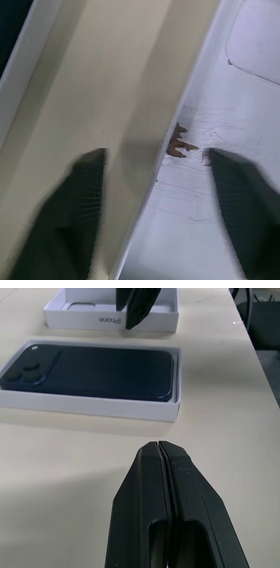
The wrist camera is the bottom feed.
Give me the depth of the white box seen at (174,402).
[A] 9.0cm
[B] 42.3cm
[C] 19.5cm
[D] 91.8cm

C

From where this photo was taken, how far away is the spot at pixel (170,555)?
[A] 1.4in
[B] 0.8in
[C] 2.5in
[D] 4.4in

C

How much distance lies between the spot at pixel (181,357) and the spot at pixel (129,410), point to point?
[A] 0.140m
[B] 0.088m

B

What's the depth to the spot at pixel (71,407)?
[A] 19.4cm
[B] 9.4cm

A

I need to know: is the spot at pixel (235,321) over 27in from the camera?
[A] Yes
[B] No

B

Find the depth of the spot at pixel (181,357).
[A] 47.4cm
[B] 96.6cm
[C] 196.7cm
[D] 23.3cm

D

